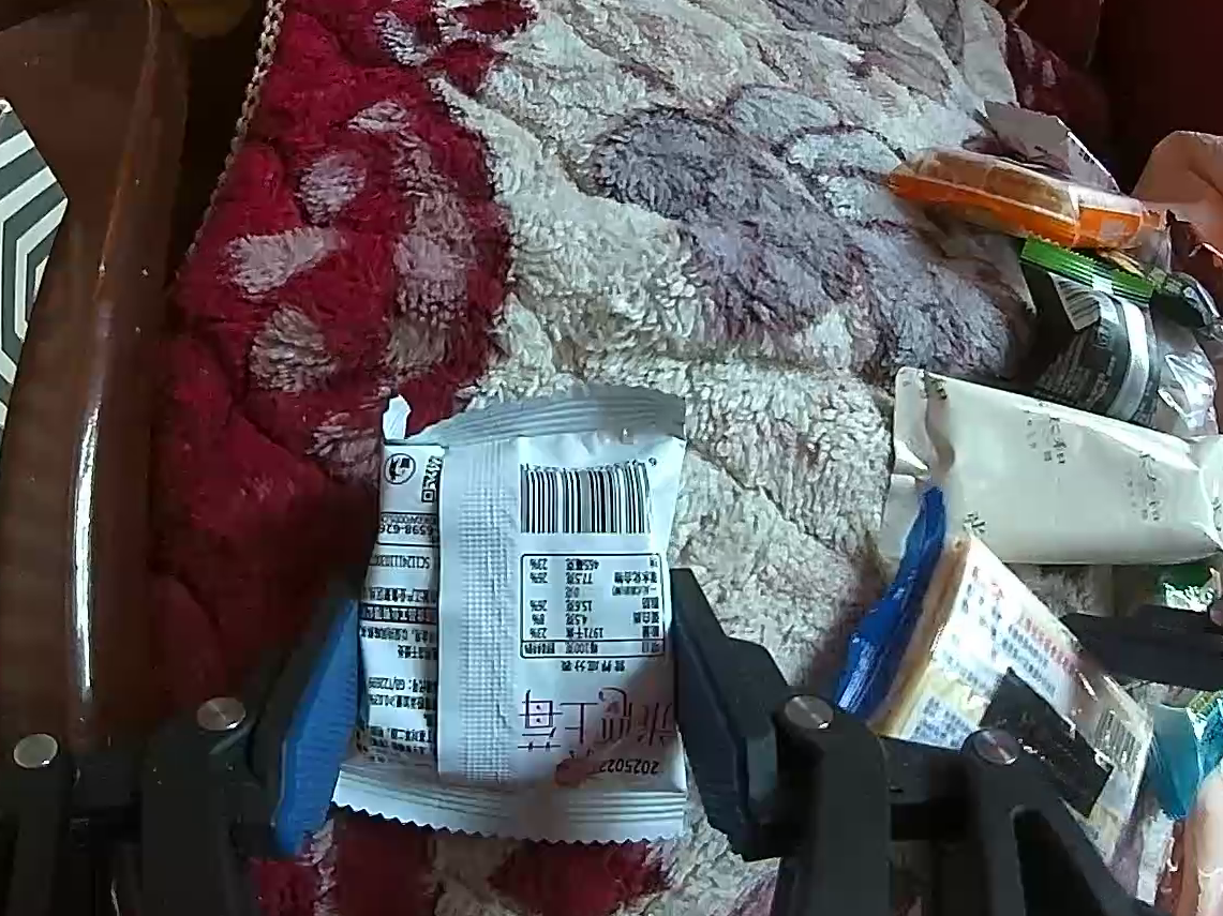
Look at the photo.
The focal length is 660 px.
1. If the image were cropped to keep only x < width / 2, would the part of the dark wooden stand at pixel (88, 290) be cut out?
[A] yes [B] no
[B] no
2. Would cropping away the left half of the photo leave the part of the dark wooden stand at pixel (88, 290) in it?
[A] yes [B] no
[B] no
